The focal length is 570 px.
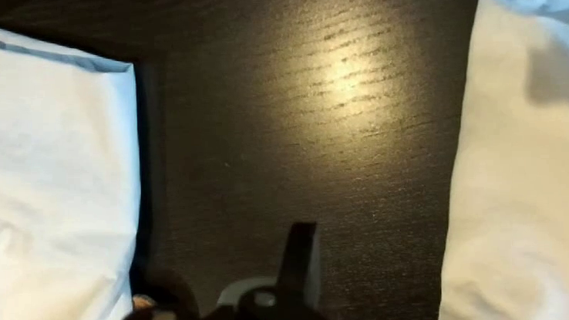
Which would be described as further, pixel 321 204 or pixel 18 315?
pixel 18 315

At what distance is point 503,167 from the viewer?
262 millimetres

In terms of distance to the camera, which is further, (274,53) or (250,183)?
(250,183)

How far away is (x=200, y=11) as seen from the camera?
1.096 ft

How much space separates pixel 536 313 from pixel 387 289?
0.103 metres

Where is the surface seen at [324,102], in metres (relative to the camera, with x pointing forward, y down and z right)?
(0.317, -0.032, 0.023)

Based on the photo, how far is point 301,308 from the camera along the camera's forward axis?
4.42 inches

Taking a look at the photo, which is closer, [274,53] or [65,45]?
[274,53]

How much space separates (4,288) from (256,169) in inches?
10.11

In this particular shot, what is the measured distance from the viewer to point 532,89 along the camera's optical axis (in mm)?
238

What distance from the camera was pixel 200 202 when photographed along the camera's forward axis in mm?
387

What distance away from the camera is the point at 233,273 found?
15.67 inches

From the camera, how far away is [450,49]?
0.272 m

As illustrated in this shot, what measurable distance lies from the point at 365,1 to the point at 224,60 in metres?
0.095

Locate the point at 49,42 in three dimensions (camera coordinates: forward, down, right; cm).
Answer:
(39.6, -7.6, -15.0)

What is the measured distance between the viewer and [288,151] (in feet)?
1.116
